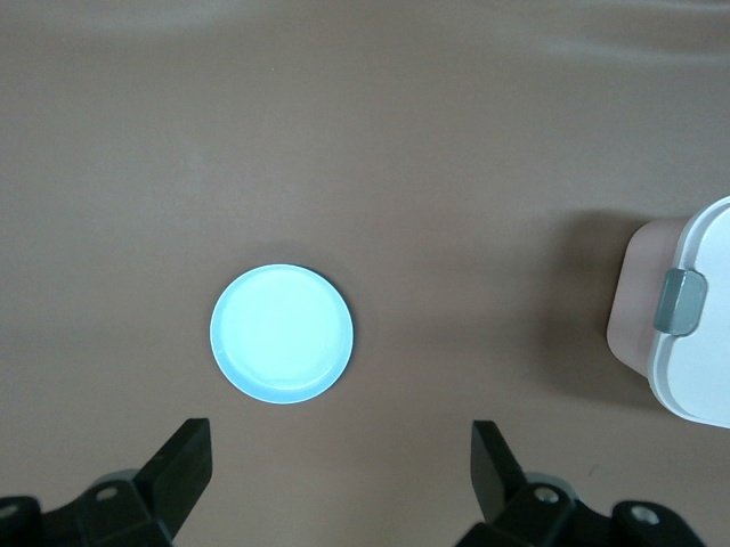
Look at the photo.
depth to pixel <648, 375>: 46cm.
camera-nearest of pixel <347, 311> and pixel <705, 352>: Pixel <705, 352>.
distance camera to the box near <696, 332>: 44cm.
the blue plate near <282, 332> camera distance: 59cm.
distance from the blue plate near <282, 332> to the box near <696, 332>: 47cm.
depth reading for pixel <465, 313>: 59cm.
